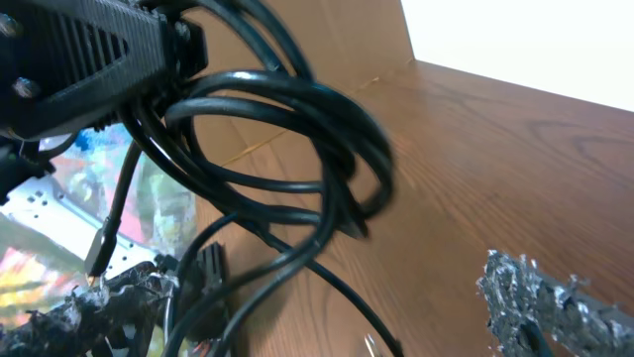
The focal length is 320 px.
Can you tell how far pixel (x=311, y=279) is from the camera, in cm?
53.1 centimeters

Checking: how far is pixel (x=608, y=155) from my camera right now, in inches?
18.8 inches

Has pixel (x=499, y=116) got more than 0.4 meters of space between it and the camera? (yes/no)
yes

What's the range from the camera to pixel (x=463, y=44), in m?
0.799 meters

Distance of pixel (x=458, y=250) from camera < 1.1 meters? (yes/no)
yes

